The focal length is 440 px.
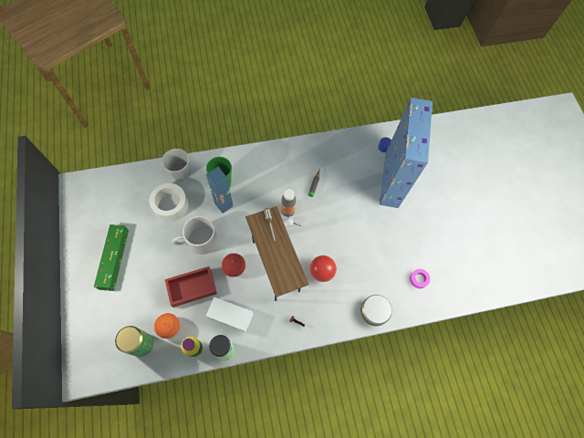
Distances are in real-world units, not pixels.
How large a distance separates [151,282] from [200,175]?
367mm

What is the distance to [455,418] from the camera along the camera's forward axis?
183.2cm

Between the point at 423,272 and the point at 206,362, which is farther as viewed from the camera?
the point at 423,272

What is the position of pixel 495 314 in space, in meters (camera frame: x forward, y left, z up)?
(2.003, -0.925, -0.433)

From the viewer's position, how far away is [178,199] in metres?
1.376

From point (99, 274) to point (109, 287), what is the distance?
50 millimetres

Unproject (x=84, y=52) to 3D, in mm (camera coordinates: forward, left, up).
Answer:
(2473, 1163, 933)

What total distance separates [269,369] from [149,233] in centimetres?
87.5

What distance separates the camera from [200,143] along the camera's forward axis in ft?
7.480

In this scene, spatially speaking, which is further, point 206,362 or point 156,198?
point 156,198

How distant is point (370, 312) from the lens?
48.44 inches

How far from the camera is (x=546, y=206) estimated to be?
1.416 meters

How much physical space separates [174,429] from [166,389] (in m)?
0.158

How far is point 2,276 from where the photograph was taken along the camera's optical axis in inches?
78.02

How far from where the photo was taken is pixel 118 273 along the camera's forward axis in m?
1.277

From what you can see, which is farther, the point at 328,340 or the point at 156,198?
the point at 156,198

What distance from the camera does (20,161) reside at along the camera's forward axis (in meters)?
1.181
